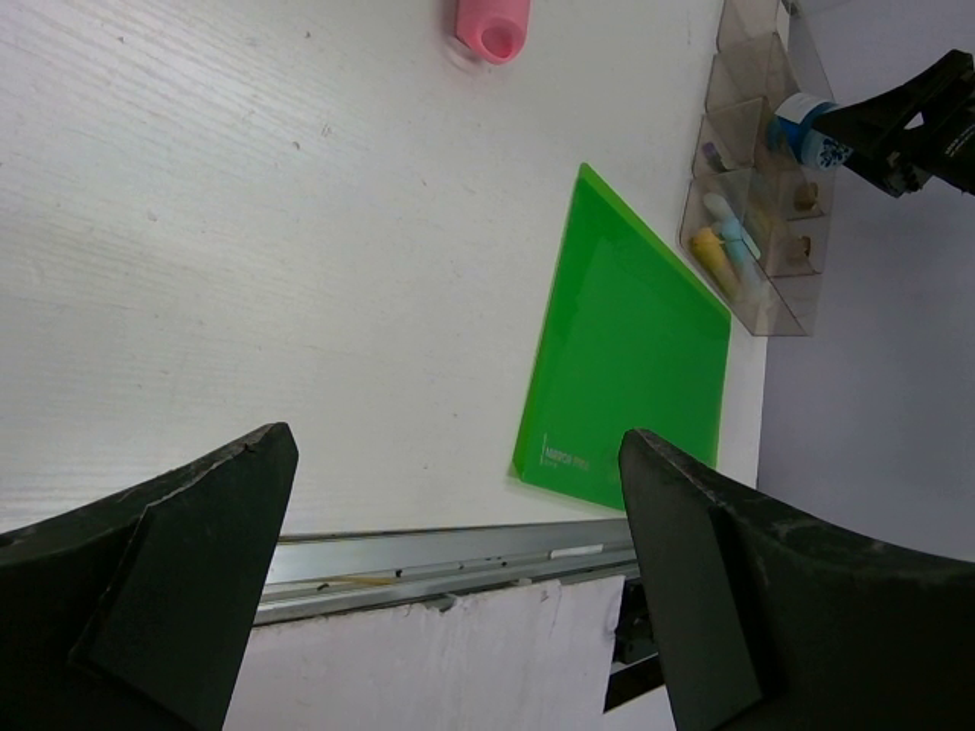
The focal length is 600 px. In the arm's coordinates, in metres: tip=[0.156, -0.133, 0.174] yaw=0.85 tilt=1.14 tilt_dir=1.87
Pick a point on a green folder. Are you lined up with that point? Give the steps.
Green folder: pixel (634, 335)
Spot straight below the gripper: (187, 411)
Error right in the picture ~ 0.366 m
Error up in the picture ~ 0.049 m
Picture right, in the arm's axes = (cos(yaw), sin(yaw)) = (cos(0.85), sin(0.85)) = (0.660, 0.751)
Picture up, in the arm's axes = (-sin(yaw), cos(yaw)) = (-0.751, 0.660)
Move = error right * picture right + error up * picture up = 0.366 * (0.660, 0.751) + 0.049 * (-0.751, 0.660) = (0.205, 0.307) m
Target = tip + move = (0.156, -0.133) + (0.205, 0.307) = (0.361, 0.174) m
Length of the move = sqrt(0.205**2 + 0.307**2) = 0.369 m
Lined up (within 0.02 m)? 0.369 >= 0.02, so no
